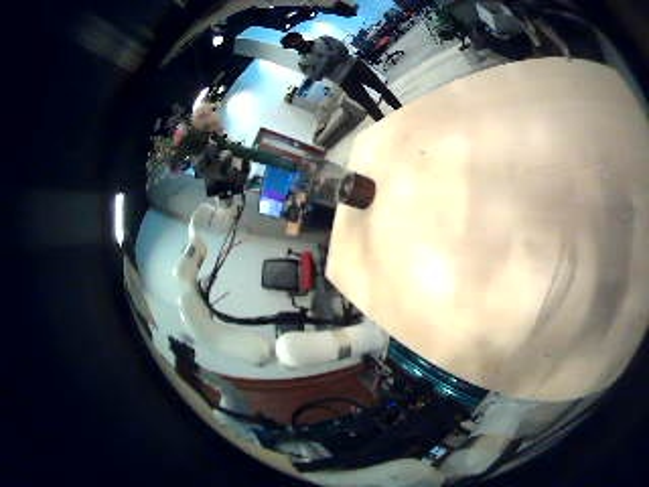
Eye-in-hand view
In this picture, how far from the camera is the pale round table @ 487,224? Approximately 24.2 cm.
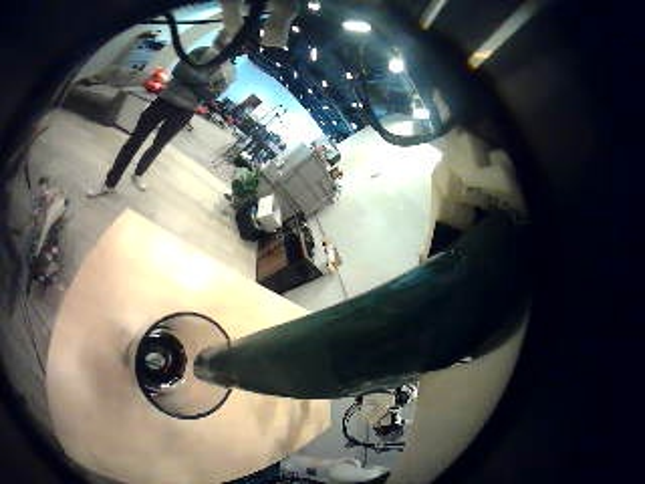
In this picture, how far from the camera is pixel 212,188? Approximately 203.3 cm.
